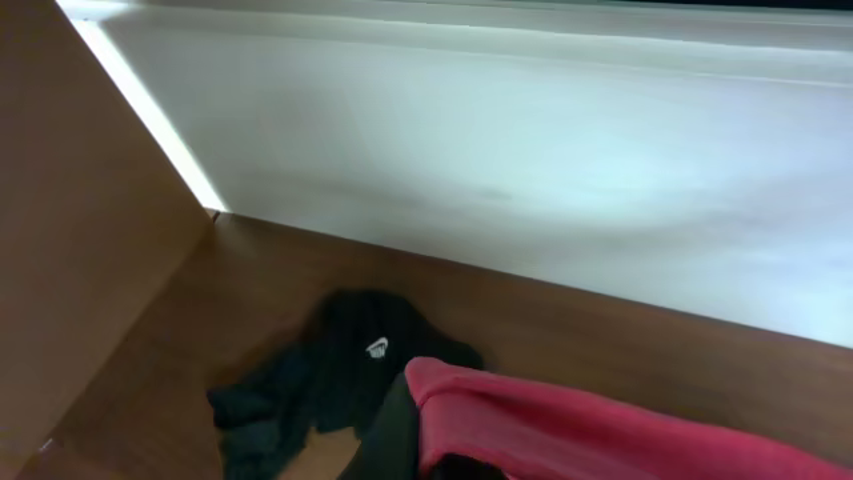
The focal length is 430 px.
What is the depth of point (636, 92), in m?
0.386
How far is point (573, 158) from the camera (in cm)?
46.4
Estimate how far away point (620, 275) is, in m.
0.595
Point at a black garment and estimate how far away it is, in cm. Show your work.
Pixel: (317, 387)
Edge pixels: (224, 435), (425, 320)
Apparent size = sqrt((425 - 224)^2 + (435 - 320)^2) = 232 px
True size ≈ 28.7 cm
Depth = focal length * true size / apparent size = 430 * 28.7 / 232 = 53.2 cm
